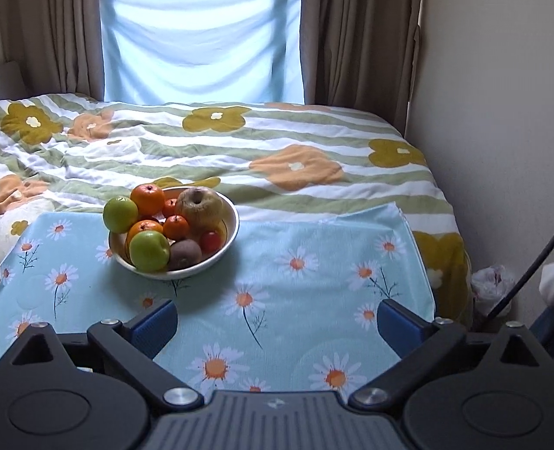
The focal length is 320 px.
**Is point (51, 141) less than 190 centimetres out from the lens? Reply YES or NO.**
YES.

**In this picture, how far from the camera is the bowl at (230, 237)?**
Approximately 46.3 centimetres.

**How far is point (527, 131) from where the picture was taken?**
Approximately 65.9 centimetres.

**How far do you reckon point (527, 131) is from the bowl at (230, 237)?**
Approximately 82.0 centimetres.

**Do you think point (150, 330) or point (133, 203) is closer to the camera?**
Point (150, 330).

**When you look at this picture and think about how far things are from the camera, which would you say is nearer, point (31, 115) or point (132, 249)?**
Point (132, 249).

